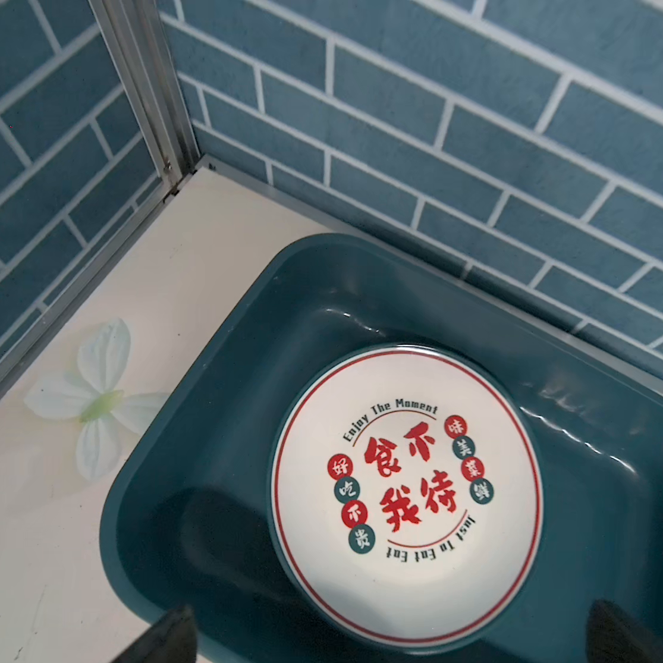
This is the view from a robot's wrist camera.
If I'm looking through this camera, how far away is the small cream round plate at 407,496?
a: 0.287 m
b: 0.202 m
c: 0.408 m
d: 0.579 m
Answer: a
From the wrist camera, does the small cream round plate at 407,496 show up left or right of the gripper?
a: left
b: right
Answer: b
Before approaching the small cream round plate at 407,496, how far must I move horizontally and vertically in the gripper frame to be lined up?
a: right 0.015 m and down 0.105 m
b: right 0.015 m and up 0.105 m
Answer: a
